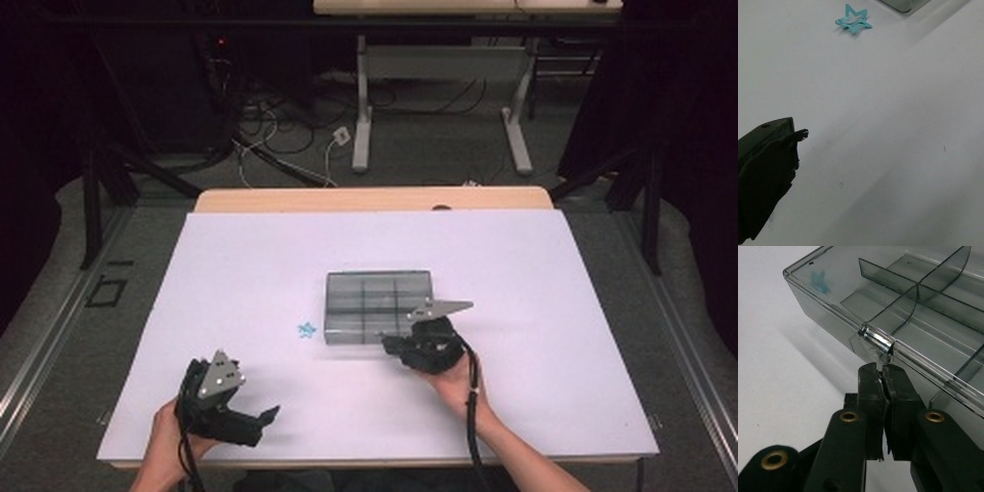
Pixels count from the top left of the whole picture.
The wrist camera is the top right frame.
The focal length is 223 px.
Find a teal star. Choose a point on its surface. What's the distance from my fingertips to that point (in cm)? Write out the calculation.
Where the fingertips would meet: pixel (908, 137), depth ≈ 11.4 cm
Teal star: pixel (853, 19), depth ≈ 19.4 cm
Ahead = object depth − fingertip depth = 19.4 − 11.4 = 8.0 cm
Right of the fingertips ≈ -4.2 cm
Down from the fingertips ≈ -9.9 cm
Straight-line distance = √(ahead² + right² + down²) = √(8.0² + (-4.2)² + (-9.9)²) = 13.4 cm
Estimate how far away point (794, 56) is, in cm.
18.4
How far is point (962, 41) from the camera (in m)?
0.177
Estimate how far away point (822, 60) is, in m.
0.180
